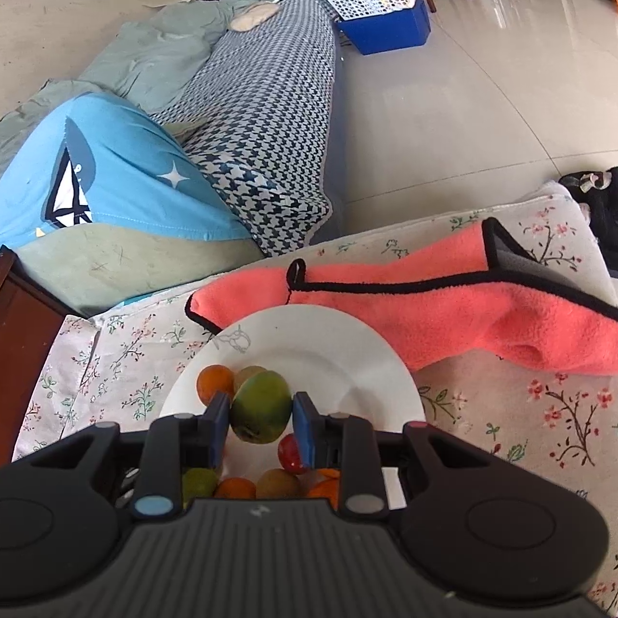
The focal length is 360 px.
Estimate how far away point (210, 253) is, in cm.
36.0
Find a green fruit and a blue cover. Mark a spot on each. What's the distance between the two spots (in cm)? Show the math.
Green fruit: pixel (259, 414), depth: about 13.5 cm
Blue cover: pixel (96, 160), depth: about 27.0 cm
Difference across the image: about 22.5 cm
Depth difference = 27.0 - 13.5 = 13.5 cm
Distance = sqrt(difference across the image^2 + depth difference^2) = sqrt(22.5^2 + 13.5^2) = 26.2 cm
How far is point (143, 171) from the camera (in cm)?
28.5
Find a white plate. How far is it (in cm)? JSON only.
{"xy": [329, 356], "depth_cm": 21.5}
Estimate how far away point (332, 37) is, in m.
1.078
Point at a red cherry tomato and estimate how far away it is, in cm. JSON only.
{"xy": [289, 458], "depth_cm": 18.4}
